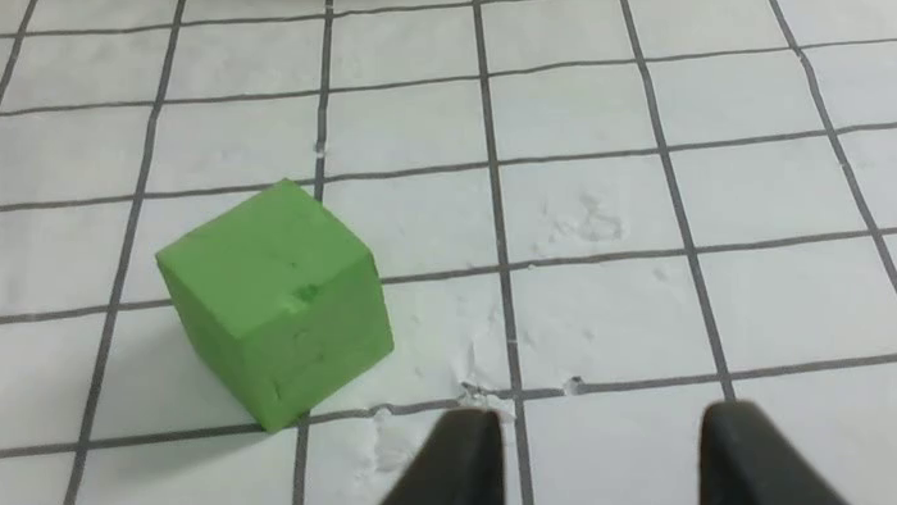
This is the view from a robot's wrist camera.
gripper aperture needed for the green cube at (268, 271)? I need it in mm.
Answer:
46 millimeters
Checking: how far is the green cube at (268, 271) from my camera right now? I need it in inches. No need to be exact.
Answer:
10 inches
